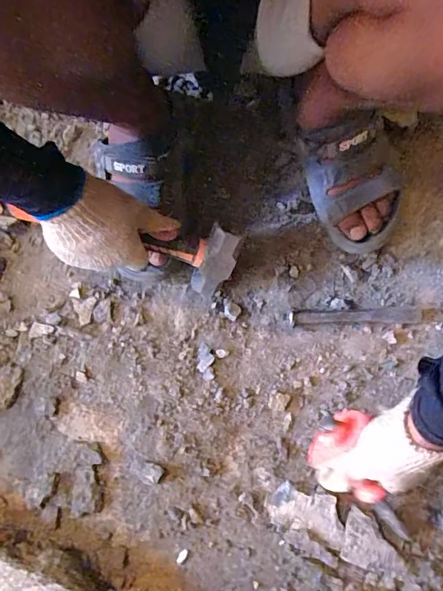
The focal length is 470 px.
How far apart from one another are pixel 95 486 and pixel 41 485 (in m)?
0.07

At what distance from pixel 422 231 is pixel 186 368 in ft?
1.21

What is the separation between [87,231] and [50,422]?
26.0 cm

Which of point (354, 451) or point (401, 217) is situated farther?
point (401, 217)

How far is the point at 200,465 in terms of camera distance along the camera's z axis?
0.56 m

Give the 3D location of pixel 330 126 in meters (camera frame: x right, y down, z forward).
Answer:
(0.132, -0.204, 0.561)

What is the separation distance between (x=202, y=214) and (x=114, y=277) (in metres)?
0.15

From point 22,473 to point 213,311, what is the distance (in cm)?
30.9

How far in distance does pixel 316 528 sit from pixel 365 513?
58 mm

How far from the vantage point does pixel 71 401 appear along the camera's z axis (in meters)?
0.59

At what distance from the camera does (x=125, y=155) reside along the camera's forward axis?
0.55m

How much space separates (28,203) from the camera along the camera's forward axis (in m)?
0.44

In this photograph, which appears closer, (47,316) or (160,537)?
(160,537)

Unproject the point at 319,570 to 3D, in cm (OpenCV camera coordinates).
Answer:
(11.0, 30.9, 52.2)

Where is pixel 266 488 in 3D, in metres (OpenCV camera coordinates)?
(0.053, 0.231, 0.555)

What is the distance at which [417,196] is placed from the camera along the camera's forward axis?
2.095 feet

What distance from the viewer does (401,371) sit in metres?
0.58

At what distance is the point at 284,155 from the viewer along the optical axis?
63.7cm

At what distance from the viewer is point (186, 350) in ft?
1.96

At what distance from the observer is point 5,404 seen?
1.926ft

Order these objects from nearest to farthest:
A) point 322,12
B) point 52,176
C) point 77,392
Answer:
point 322,12, point 52,176, point 77,392

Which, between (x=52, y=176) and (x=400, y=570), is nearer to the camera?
(x=52, y=176)

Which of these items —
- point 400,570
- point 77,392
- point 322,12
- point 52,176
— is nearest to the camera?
point 322,12
